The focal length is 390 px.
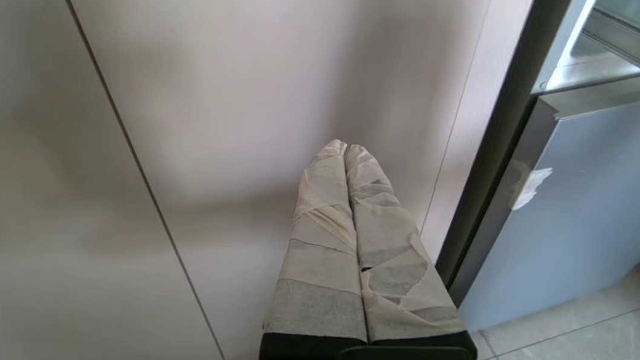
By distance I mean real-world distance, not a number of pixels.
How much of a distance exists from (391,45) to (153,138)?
307 mm

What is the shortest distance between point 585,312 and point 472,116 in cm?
95.7

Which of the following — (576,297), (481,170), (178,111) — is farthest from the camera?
(576,297)

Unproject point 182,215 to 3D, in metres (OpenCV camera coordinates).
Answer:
(-0.201, 0.051, 0.572)

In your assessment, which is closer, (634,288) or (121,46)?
(121,46)

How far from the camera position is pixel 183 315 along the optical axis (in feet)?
2.510

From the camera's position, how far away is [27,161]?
17.20 inches

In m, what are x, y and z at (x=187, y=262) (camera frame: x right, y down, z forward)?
(-0.221, 0.136, 0.652)

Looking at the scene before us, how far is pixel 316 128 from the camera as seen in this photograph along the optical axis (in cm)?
53.7

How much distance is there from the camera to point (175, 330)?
2.621ft

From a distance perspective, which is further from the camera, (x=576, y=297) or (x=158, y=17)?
(x=576, y=297)

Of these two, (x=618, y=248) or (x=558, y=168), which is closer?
(x=558, y=168)

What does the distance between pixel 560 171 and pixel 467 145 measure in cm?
15.2

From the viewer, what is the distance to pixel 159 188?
0.522 metres

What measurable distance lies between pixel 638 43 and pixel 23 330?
100.1 centimetres

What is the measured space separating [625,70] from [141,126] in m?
0.716

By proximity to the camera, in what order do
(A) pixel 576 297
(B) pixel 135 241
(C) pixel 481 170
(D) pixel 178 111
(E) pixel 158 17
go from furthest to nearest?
1. (A) pixel 576 297
2. (C) pixel 481 170
3. (B) pixel 135 241
4. (D) pixel 178 111
5. (E) pixel 158 17

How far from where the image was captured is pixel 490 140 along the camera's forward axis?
69.8cm

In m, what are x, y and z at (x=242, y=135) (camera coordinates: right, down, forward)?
(-0.099, -0.057, 0.506)

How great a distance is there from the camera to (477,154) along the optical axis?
2.444ft

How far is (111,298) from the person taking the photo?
656 millimetres

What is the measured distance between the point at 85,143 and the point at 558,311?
132.8 cm

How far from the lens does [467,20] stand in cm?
49.2
